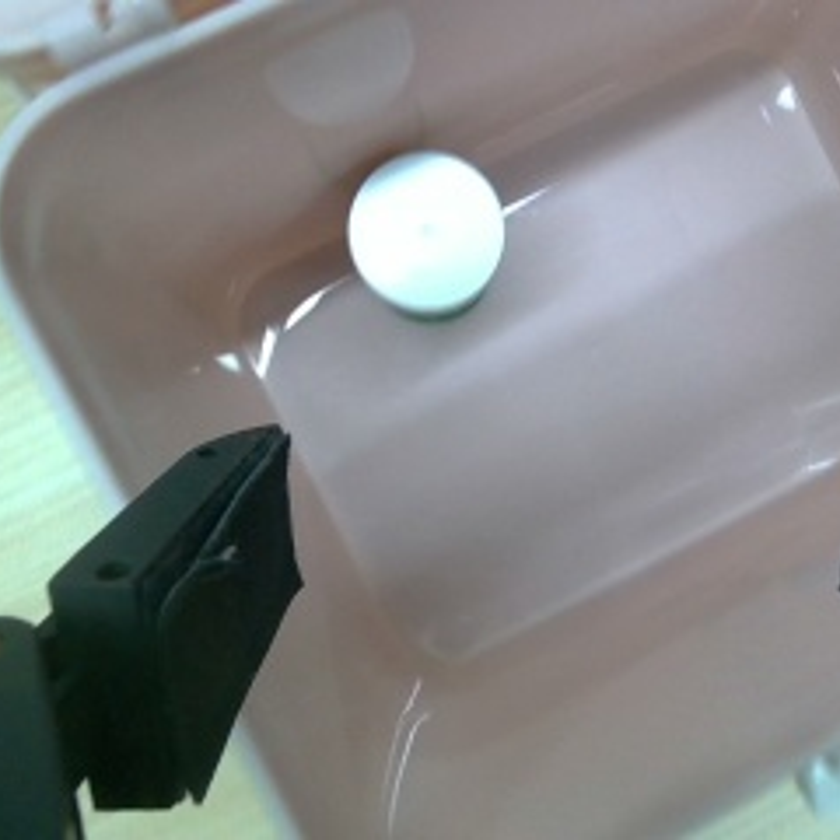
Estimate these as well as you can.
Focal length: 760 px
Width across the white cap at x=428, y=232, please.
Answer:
around 0.041 metres
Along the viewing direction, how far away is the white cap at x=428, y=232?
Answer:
around 0.196 metres
